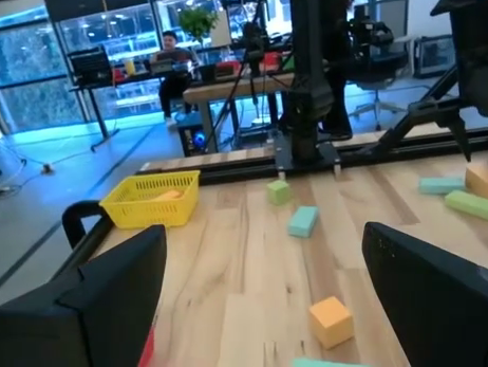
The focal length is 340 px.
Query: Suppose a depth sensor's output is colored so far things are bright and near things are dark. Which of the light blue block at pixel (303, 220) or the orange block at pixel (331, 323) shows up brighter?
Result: the light blue block
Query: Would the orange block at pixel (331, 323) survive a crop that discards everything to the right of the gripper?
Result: no
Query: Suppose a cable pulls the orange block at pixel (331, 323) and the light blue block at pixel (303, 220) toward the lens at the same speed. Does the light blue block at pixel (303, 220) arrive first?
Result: no
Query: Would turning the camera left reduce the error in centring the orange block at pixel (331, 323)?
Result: no
